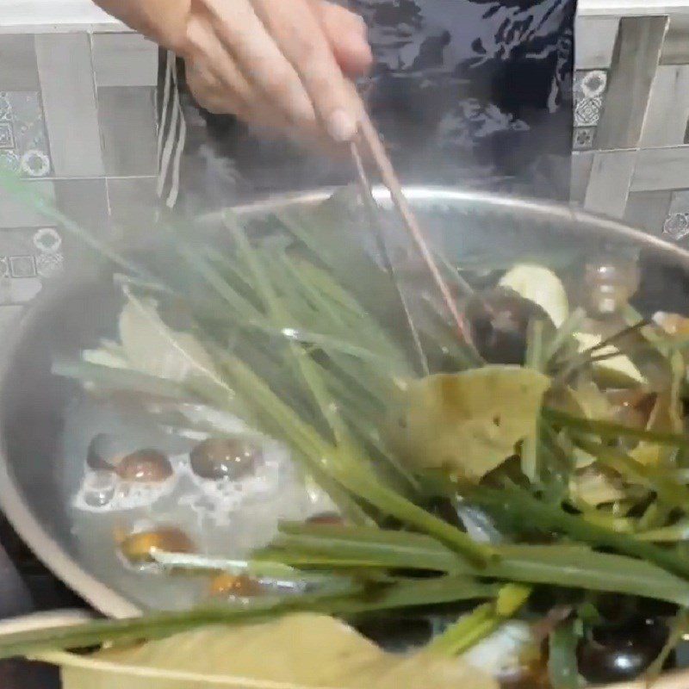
Find the real distance, not the image one, between the dried leaf in pot at pixel [468, 418] and the dark snail shell at pixel [502, 324].
a: 13.2 cm
b: 81.9 cm
c: 44.6 cm
d: 24.3 cm

a

Give me the depth of the dried leaf in pot at pixel [468, 418].
a: 35.9 cm
b: 122.3 cm
c: 66.3 cm

c

What distance is the spot at [425, 492] from the camera at?
a: 43.2 cm
b: 68.5 cm

b

Tell me if the pair of chopsticks is nearer to the camera than 60 cm.
a: No
b: Yes

a

What's the camera's distance to the dark snail shell at pixel [502, 324]?
a: 171.5 cm
b: 52.9 cm
c: 115.8 cm
d: 78.3 cm

d

